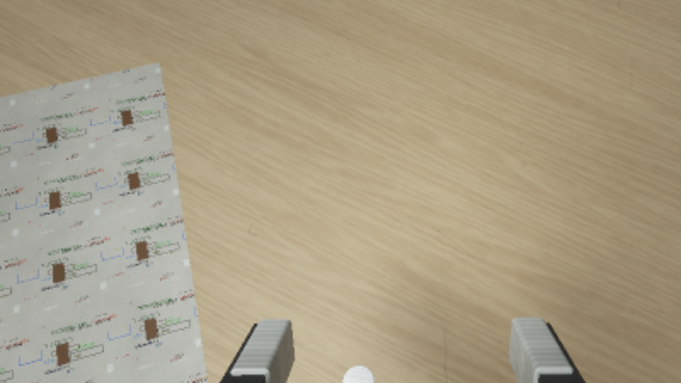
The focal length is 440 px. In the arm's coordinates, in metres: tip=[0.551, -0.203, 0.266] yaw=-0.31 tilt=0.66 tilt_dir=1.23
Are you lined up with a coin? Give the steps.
Coin: at (358, 382)
Where the gripper would land, going straight down: (395, 360)
Gap right in the picture: about -0.025 m
Gap up in the picture: about -0.013 m
Picture right, in the arm's axes = (cos(yaw), sin(yaw)) = (cos(-0.31), sin(-0.31)) = (0.952, -0.305)
Picture up, in the arm's axes = (-sin(yaw), cos(yaw)) = (0.305, 0.952)
Move = gap right * picture right + gap up * picture up = -0.025 * (0.952, -0.305) + (-0.013) * (0.305, 0.952) = (-0.028, -0.005) m
Goal = tip + move = (0.551, -0.203) + (-0.028, -0.005) = (0.523, -0.208) m
Length of the move = sqrt((-0.028)^2 + (-0.005)^2) = 0.028 m
Lined up (within 0.02 m)? 0.028 >= 0.02, so no
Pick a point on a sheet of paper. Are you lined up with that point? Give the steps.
Sheet of paper: at (50, 281)
Where the gripper would land, going straight down: (395, 360)
Gap right in the picture: about -0.244 m
Gap up in the picture: about 0.055 m
Picture right, in the arm's axes = (cos(yaw), sin(yaw)) = (cos(-0.31), sin(-0.31)) = (0.952, -0.305)
Picture up, in the arm's axes = (-sin(yaw), cos(yaw)) = (0.305, 0.952)
Move = gap right * picture right + gap up * picture up = -0.244 * (0.952, -0.305) + 0.055 * (0.305, 0.952) = (-0.216, 0.127) m
Goal = tip + move = (0.551, -0.203) + (-0.216, 0.127) = (0.335, -0.076) m
Length of the move = sqrt((-0.216)^2 + 0.127^2) = 0.251 m
Lined up (within 0.02 m)? 0.251 >= 0.02, so no
